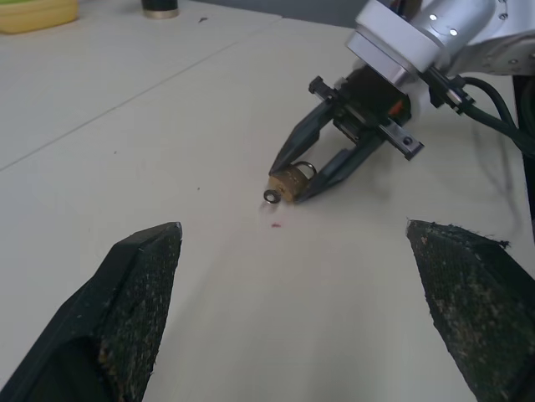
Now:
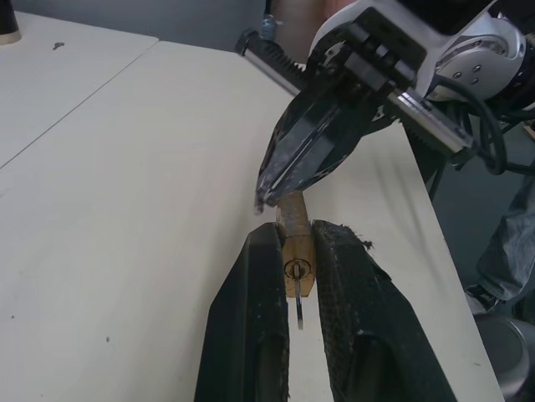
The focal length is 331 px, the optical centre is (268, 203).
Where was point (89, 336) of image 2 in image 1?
[182, 182]
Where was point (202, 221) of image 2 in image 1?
[284, 134]
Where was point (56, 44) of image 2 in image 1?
[201, 19]
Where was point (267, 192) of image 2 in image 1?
moved
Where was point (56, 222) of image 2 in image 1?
[176, 120]
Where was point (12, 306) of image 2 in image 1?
[139, 158]
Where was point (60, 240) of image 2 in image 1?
[177, 130]
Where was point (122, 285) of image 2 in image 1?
[212, 160]
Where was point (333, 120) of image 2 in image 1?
moved
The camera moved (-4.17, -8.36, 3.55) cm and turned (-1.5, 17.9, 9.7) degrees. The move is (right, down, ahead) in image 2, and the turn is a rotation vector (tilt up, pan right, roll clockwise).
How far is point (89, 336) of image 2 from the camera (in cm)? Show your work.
Match in image 1: (182, 182)
Lens distortion: small
Without the rotation = (182, 182) rotated by (1.5, -17.9, -9.7) degrees = (54, 196)
Disparity in y = 196 − 336 = -140 px
Pixels from centre = 196 − 203 = -7 px
Depth = (focal length × move down − pixels from centre × move ahead) ÷ disparity = (331 × (-8.36) − (-7) × 3.55) ÷ (-140) = (-2767.16 − (-24.85)) ÷ (-140) = -2742.31 ÷ (-140) = 19.6 cm
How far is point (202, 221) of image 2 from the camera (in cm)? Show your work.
Match in image 1: (284, 134)
Lens distortion: small
Without the rotation = (284, 134) rotated by (1.5, -17.9, -9.7) degrees = (165, 129)
Disparity in y = 129 − 221 = -92 px
Pixels from centre = 129 − 203 = -74 px
Depth = (focal length × move down − pixels from centre × move ahead) ÷ disparity = (331 × (-8.36) − (-74) × 3.55) ÷ (-92) = (-2767.16 − (-262.7)) ÷ (-92) = -2504.46 ÷ (-92) = 27.2 cm
